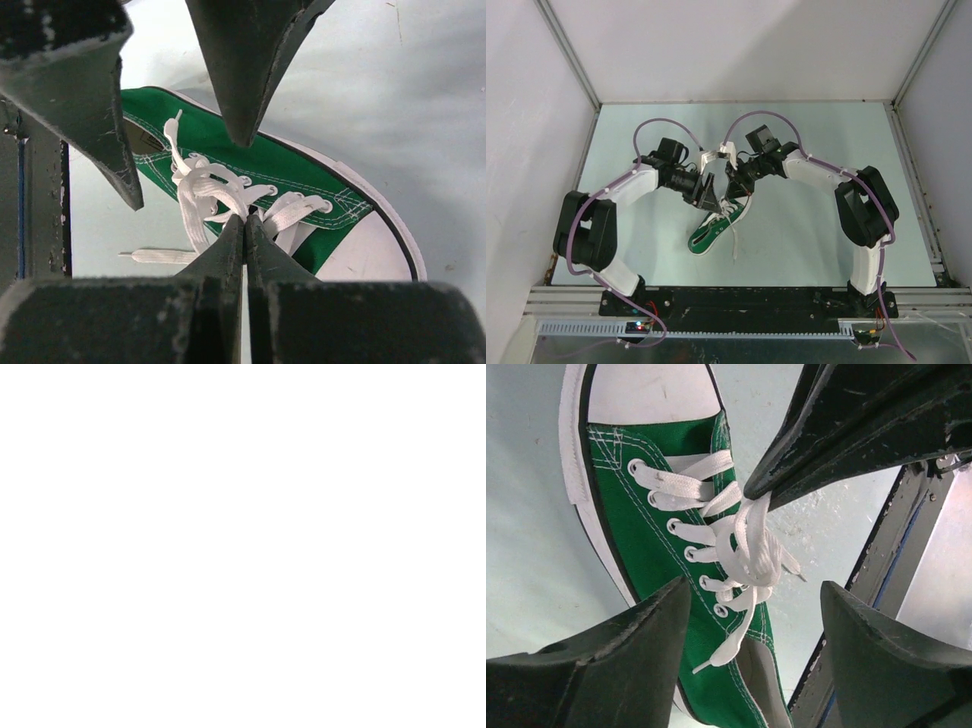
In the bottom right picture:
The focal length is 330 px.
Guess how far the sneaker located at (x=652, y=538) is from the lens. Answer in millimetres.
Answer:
180 mm.
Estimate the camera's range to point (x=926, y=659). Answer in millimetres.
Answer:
Point (x=926, y=659) sits about 61 mm away.
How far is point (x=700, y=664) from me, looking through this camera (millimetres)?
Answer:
It's roughly 201 mm from the lens.
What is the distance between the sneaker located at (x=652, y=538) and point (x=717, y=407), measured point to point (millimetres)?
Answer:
roughly 80 mm
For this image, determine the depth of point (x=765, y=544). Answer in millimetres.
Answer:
134 mm, roughly.
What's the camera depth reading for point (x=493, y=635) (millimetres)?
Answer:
It's about 175 mm away.
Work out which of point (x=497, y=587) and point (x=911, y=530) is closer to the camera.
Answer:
Point (x=497, y=587) is the nearer one.
